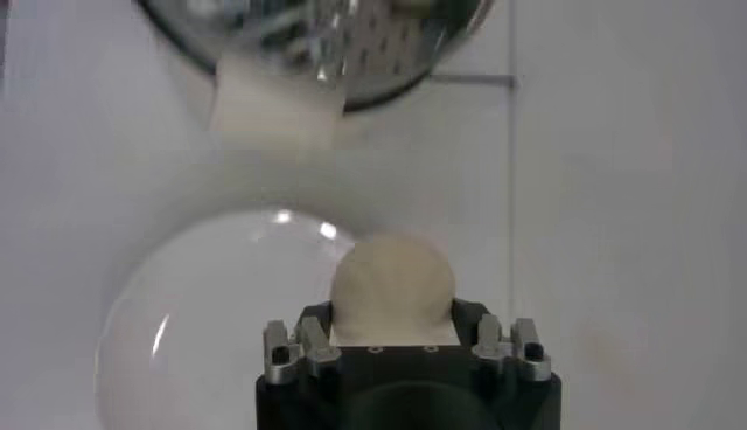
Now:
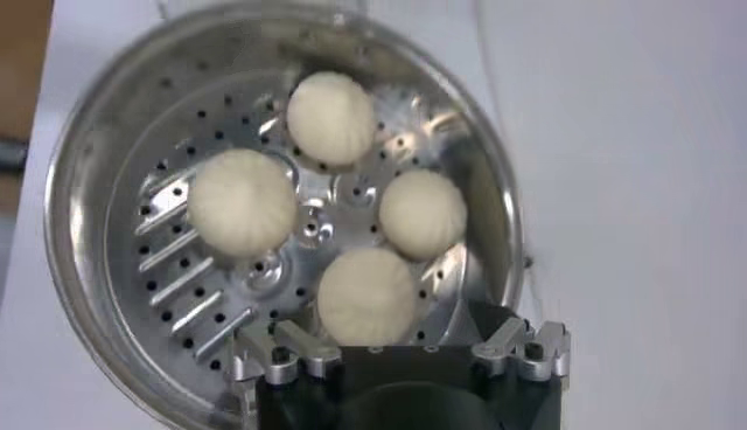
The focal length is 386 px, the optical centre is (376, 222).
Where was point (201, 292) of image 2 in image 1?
out of view
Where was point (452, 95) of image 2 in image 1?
out of view
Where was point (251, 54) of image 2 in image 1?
out of view
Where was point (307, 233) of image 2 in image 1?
out of view
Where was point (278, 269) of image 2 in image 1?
out of view
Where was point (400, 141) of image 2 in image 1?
out of view
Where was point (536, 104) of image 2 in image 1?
out of view
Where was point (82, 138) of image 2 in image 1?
out of view
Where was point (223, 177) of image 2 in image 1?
out of view
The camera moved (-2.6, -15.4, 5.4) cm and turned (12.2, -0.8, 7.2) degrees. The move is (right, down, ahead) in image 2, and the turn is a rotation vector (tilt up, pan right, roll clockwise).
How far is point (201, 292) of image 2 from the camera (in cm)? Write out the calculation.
Match in image 1: out of view, so can't triangulate
Depth by eye ~ 27.1 cm
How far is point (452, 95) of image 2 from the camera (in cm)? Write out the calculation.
Match in image 1: out of view, so can't triangulate
Depth by eye ~ 30.9 cm
